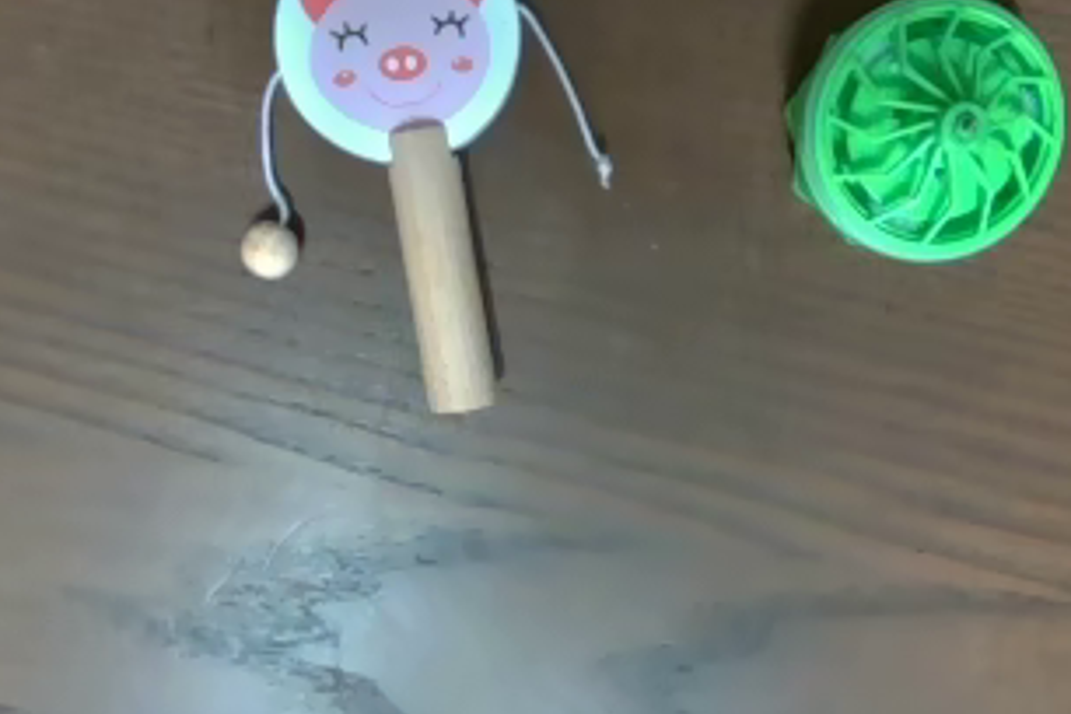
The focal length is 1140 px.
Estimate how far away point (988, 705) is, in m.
0.271
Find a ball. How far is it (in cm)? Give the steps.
Location: (932, 127)
Edge pixels: (831, 225), (1026, 30)
Size in pixels = √((1026 - 831)² + (225 - 30)²) = 276 px
True size ≈ 5.1 cm
Depth = focal length × true size / size in pixels = 1140 × 5.1 / 276 = 21.1 cm
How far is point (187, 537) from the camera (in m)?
0.258
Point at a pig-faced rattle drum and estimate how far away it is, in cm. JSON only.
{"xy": [400, 64], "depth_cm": 23.0}
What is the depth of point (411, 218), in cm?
23.3
